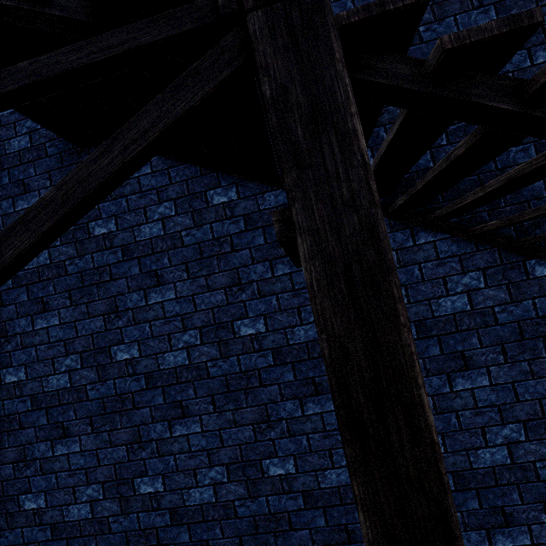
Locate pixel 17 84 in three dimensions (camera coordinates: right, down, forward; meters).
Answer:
(-1.16, -0.86, 1.24)

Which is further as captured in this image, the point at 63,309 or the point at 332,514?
the point at 63,309

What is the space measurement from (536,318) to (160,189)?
4.14 meters

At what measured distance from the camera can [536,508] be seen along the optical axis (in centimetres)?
258

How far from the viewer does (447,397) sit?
2.71 m

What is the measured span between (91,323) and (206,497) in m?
2.34

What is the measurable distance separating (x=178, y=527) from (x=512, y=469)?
348 cm

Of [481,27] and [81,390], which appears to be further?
[81,390]

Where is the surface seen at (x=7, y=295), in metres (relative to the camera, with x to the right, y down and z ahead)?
(-3.29, 0.28, 3.38)

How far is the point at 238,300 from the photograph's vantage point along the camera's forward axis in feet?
9.89

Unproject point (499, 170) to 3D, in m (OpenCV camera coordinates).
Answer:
(2.27, -1.03, 2.73)

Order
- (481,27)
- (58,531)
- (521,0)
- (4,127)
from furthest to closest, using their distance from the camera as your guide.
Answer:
1. (4,127)
2. (58,531)
3. (521,0)
4. (481,27)

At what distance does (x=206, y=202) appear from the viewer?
3.10 meters

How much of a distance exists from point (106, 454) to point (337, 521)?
2643 millimetres

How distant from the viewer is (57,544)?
317 cm

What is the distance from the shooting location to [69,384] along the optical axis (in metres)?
3.23

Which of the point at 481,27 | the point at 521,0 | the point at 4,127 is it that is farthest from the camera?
the point at 4,127

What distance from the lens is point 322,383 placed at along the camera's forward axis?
2.87 metres

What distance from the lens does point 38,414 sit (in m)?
3.27

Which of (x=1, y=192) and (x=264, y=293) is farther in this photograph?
(x=1, y=192)

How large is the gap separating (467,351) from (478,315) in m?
0.38

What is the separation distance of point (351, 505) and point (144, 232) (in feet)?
12.1

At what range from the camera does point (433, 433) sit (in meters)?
0.93
